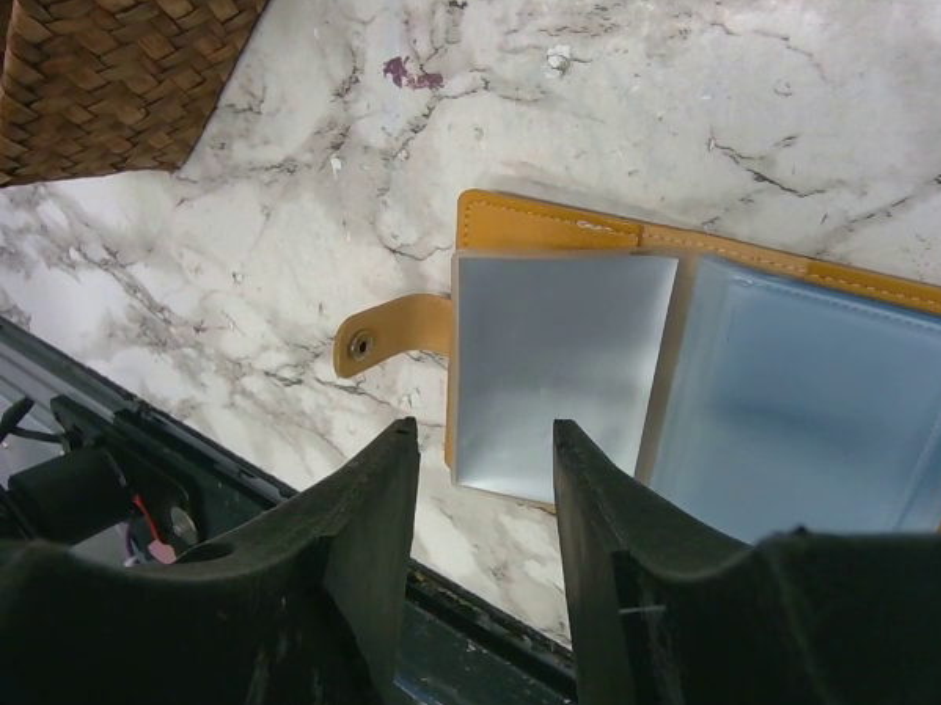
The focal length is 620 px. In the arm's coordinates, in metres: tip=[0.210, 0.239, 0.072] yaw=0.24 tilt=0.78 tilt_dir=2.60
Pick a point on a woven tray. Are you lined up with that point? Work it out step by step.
Woven tray: pixel (120, 60)
Spot straight below the gripper: (569, 380)
Error right in the picture ≈ -0.158 m
Error up in the picture ≈ 0.095 m
Picture right, in the arm's axes = (cos(yaw), sin(yaw)) = (cos(0.24), sin(0.24)) = (0.971, 0.238)
Picture up, in the arm's axes = (-sin(yaw), cos(yaw)) = (-0.238, 0.971)
Move = error right × picture right + error up × picture up = -0.158 × (0.971, 0.238) + 0.095 × (-0.238, 0.971) = (-0.176, 0.055) m
New position = tip + move = (0.210, 0.239) + (-0.176, 0.055) = (0.034, 0.294) m
Length of the move = √((-0.176)² + 0.055²) = 0.184 m
Lined up (within 0.02 m)? 0.184 ≥ 0.02, so no
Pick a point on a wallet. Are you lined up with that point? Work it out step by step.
Wallet: pixel (779, 390)
Spot straight below the gripper: (569, 380)
Error right in the picture ≈ 0.055 m
Error up in the picture ≈ 0.007 m
Picture right, in the arm's axes = (cos(yaw), sin(yaw)) = (cos(0.24), sin(0.24)) = (0.971, 0.238)
Picture up, in the arm's axes = (-sin(yaw), cos(yaw)) = (-0.238, 0.971)
Move = error right × picture right + error up × picture up = 0.055 × (0.971, 0.238) + 0.007 × (-0.238, 0.971) = (0.052, 0.020) m
New position = tip + move = (0.210, 0.239) + (0.052, 0.020) = (0.262, 0.259) m
Length of the move = √(0.052² + 0.020²) = 0.056 m
Lined up (within 0.02 m)? 0.056 ≥ 0.02, so no
